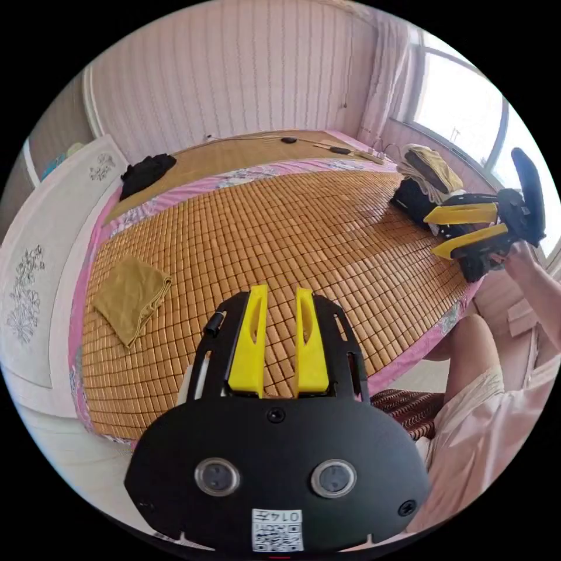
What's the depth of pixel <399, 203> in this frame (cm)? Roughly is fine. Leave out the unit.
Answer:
64
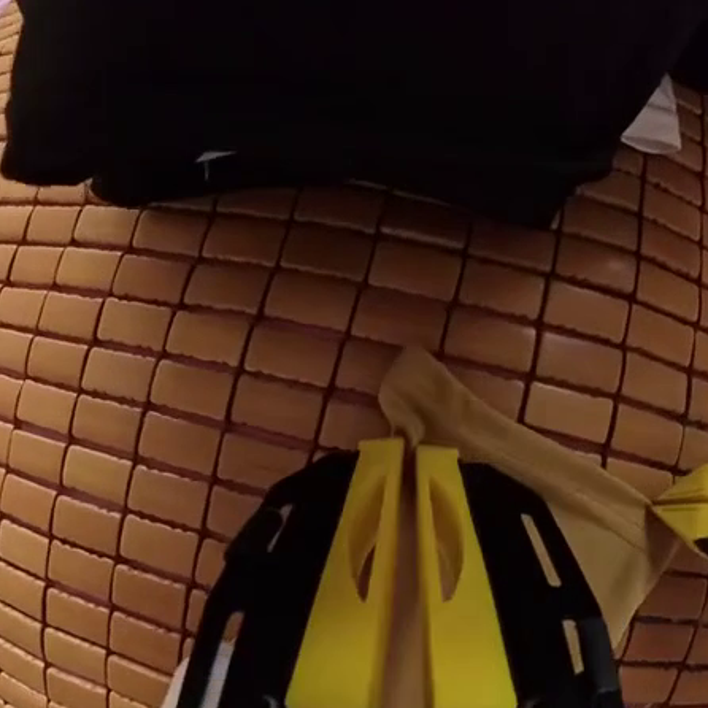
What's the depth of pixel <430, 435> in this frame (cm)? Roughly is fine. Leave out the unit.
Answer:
19
